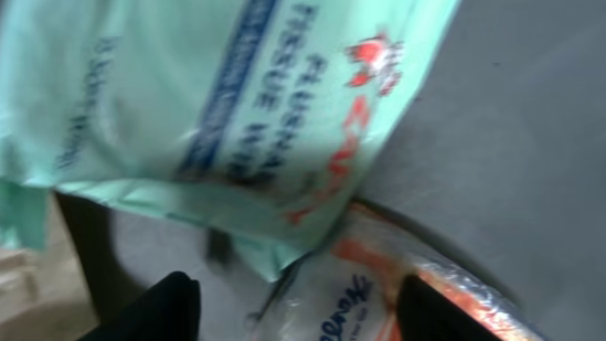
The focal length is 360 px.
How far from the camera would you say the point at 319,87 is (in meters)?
0.065

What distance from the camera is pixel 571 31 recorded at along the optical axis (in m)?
0.097

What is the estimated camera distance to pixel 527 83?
10.0 centimetres

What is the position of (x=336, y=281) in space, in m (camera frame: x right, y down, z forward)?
(0.009, 0.030, 0.097)

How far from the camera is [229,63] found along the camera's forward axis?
56 millimetres

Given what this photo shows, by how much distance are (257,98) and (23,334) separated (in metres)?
0.080

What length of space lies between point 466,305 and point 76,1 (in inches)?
4.54

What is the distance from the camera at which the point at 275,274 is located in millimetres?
96

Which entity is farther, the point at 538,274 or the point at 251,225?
the point at 538,274

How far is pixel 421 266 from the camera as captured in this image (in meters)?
0.103

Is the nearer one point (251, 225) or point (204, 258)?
point (251, 225)

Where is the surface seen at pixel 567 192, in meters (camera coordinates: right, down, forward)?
(0.079, 0.007, 0.108)

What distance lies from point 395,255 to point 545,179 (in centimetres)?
5.1

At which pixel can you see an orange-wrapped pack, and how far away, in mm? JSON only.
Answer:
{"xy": [383, 297], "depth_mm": 99}

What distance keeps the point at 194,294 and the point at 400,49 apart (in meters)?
0.085

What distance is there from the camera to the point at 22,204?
61mm

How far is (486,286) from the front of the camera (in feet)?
0.364

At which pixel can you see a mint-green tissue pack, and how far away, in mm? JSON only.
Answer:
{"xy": [216, 86], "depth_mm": 56}
